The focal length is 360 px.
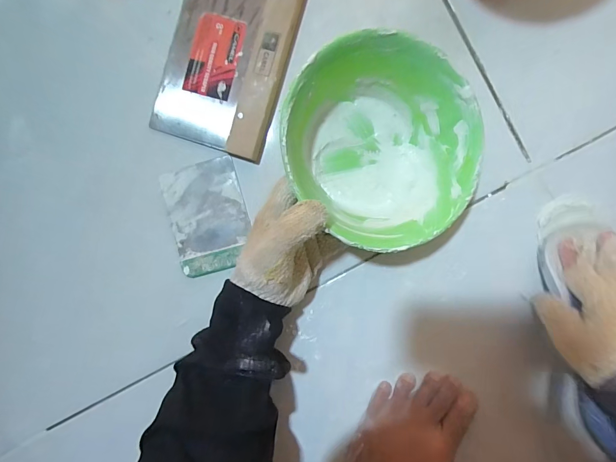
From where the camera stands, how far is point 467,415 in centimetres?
34.5

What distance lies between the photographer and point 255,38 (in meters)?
0.343

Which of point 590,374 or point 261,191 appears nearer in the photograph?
point 590,374

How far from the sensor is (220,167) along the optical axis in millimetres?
361

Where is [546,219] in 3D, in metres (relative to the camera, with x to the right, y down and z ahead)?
(0.233, -0.011, 0.348)

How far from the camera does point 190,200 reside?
1.194 ft

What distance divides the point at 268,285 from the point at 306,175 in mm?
95

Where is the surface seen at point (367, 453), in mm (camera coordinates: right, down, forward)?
(57, 215, 345)

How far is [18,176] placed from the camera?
29.8 cm

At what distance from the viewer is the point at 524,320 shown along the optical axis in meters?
0.359

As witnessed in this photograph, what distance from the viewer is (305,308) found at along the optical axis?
1.198 ft

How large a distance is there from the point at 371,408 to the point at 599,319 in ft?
0.689

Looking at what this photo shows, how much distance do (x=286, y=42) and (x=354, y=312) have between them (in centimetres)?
27.0

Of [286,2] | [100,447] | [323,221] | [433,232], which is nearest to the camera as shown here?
[323,221]

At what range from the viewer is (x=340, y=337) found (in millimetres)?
362

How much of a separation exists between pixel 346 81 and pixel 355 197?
3.96 inches

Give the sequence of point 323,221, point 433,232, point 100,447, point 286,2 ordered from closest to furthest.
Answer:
1. point 323,221
2. point 433,232
3. point 286,2
4. point 100,447

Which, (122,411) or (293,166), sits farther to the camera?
(122,411)

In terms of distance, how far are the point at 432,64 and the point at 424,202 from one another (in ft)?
0.382

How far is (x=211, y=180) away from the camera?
0.360 m

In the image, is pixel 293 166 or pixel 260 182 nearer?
pixel 293 166

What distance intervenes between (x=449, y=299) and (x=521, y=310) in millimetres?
71

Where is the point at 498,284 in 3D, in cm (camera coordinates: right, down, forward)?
(19.3, 5.5, 36.1)
